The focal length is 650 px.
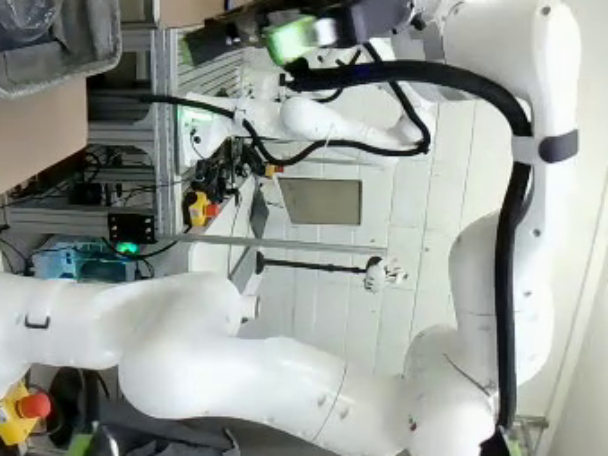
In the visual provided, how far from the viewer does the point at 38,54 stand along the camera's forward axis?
28.48 inches

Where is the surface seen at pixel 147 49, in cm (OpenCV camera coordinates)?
(-41.3, -48.7, 168.2)

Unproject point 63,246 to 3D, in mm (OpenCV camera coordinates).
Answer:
(-982, 66, 2545)

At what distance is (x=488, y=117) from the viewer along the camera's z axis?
3.198m

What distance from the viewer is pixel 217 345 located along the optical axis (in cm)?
71.0

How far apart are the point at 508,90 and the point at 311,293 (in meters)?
3.158

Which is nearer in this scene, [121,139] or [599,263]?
[121,139]

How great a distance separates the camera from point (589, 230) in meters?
3.272

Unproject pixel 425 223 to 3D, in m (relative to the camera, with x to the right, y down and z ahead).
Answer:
(0.648, -0.029, 3.423)

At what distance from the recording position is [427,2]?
1.761ft

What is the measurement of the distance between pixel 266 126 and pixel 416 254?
1831mm

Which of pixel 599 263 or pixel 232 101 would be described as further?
pixel 599 263

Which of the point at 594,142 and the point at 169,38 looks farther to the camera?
the point at 594,142

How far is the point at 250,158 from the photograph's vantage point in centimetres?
246.3

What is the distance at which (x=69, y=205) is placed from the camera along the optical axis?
6.680ft

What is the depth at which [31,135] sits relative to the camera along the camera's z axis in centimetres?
74.5

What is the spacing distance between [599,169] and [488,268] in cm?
288.9

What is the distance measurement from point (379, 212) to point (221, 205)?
1.454m

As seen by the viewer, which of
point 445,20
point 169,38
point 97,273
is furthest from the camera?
point 97,273

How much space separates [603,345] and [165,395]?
9.733 ft

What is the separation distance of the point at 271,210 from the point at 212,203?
3.506 ft

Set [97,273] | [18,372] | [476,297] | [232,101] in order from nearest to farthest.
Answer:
[476,297] → [18,372] → [232,101] → [97,273]

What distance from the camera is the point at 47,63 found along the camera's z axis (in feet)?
2.413
